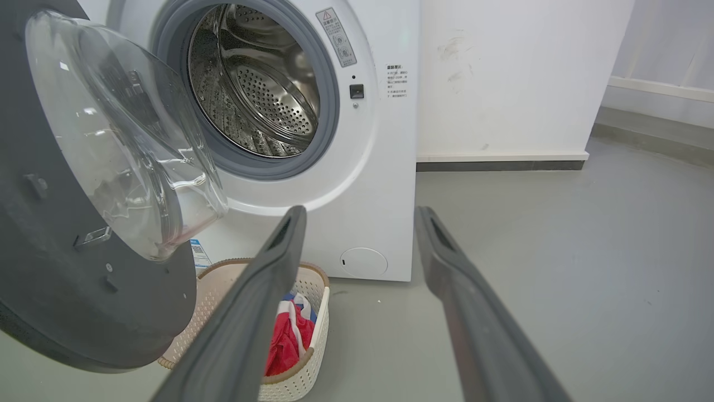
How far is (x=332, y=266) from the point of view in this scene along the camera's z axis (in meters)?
0.68

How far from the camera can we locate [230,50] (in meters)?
0.79

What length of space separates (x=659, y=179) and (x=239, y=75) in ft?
4.96

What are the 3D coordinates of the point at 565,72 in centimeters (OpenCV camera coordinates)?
(69.9, -41.3, 88.2)

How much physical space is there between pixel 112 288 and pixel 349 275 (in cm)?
53.8

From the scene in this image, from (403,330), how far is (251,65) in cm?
82.7

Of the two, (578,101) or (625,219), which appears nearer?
(625,219)

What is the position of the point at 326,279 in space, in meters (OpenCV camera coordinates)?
(-0.055, 0.163, 0.551)

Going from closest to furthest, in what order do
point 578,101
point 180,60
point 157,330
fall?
point 157,330 → point 180,60 → point 578,101

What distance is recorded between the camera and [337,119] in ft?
1.59

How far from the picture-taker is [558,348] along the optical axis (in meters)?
0.54

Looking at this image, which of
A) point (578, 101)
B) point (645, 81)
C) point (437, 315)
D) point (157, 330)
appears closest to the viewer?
point (157, 330)

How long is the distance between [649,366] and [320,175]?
0.74 m

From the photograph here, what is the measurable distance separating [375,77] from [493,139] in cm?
78.9

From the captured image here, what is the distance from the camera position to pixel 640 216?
2.683ft

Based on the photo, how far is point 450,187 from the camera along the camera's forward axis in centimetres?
104.8

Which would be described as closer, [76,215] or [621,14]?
[76,215]

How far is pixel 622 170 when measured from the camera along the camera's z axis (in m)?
1.02

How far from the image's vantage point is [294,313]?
1.690 feet

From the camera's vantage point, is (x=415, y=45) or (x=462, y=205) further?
(x=462, y=205)

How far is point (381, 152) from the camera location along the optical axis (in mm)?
484

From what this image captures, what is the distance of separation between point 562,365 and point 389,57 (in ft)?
2.13

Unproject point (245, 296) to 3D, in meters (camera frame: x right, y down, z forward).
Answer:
(-0.029, 0.026, 0.073)
